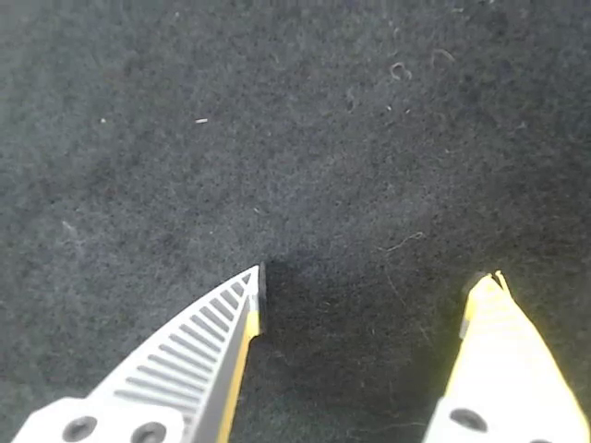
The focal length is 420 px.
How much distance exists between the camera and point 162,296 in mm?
125

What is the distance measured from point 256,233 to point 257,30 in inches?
2.19

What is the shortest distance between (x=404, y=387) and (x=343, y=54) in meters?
0.097

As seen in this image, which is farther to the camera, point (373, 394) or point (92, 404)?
point (373, 394)

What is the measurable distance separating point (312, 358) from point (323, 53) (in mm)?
87

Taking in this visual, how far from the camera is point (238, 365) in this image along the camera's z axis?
0.096 metres

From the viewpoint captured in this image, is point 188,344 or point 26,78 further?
point 26,78

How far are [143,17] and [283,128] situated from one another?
0.048 m

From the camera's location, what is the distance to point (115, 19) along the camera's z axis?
115 millimetres

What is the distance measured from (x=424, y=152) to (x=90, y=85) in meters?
0.094

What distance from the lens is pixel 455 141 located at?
116 millimetres

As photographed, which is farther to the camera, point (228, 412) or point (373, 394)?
point (373, 394)

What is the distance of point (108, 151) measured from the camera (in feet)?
0.392

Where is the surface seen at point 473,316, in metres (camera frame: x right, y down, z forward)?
(0.047, 0.025, 0.106)

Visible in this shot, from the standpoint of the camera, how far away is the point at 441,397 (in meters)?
0.126

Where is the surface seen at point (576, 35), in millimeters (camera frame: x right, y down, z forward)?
(78, -48, 111)

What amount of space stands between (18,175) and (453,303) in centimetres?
13.1

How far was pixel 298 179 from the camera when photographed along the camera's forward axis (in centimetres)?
11.9

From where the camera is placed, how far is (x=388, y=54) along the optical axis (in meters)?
0.114

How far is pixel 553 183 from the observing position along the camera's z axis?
0.384 feet

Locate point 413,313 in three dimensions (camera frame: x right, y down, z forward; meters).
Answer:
(0.037, 0.028, 0.123)
